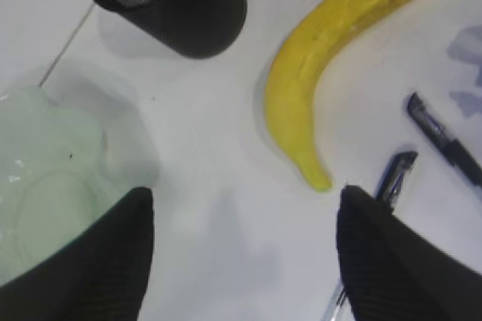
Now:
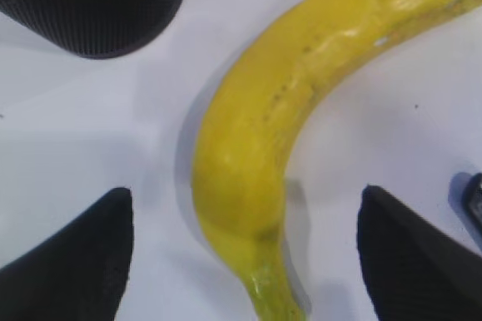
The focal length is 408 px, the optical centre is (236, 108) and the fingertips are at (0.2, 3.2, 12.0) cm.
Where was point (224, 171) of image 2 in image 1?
[279, 106]
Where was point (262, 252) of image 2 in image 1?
[302, 144]
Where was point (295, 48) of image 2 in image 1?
[309, 38]
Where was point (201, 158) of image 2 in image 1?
[266, 100]
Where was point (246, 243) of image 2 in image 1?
[294, 140]
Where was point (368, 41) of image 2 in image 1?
[346, 28]
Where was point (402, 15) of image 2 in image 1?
[362, 12]
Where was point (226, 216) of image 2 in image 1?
[282, 127]
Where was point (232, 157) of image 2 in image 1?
[282, 97]
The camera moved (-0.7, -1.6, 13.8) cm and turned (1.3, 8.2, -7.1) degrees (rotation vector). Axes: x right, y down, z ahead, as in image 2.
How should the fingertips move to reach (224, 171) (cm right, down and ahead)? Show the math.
In image 1: (279, 106)
Lens distortion: small
With the camera's turn undone = (279, 106) rotated by (-1.3, -8.2, 7.1) degrees = (220, 117)
Shift in y = 117 − 171 = -54 px
Pixels from centre = 117 − 108 = 9 px
Depth = (focal length × move down − pixels from centre × move ahead) ÷ shift = (408 × (-1.6) − 9 × 13.8) ÷ (-54) = (-652.8 − 124.2) ÷ (-54) = -777 ÷ (-54) = 14.4 cm
Right of the camera = (x − centre x) × depth ÷ focal length = (224 − 236) × 14.4 ÷ 408 = -0.4 cm
Down from the camera = (y − centre y) × depth ÷ focal length = (171 − 108) × 14.4 ÷ 408 = 2.2 cm
From the fingertips = (right, down, depth) − fingertips = (-0.4, 2.2, 14.4) − (0.2, 3.2, 12.0) = (-0.6, -1.0, 2.4) cm
Would the fingertips close on that exact spot? no
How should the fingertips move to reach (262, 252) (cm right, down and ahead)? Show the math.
In image 1: (302, 144)
Lens distortion: small
With the camera's turn undone = (302, 144) rotated by (-1.3, -8.2, 7.1) degrees = (238, 157)
Shift in y = 157 − 252 = -95 px
Pixels from centre = 157 − 108 = 49 px
Depth = (focal length × move down − pixels from centre × move ahead) ÷ shift = (408 × (-1.6) − 49 × 13.8) ÷ (-95) = (-652.8 − 676.2) ÷ (-95) = -1329 ÷ (-95) = 14.0 cm
Right of the camera = (x − centre x) × depth ÷ focal length = (262 − 236) × 14.0 ÷ 408 = 0.9 cm
Down from the camera = (y − centre y) × depth ÷ focal length = (252 − 108) × 14.0 ÷ 408 = 4.9 cm
From the fingertips = (right, down, depth) − fingertips = (0.9, 4.9, 14.0) − (0.2, 3.2, 12.0) = (0.7, 1.7, 2.0) cm
Would the fingertips close on that exact spot? no
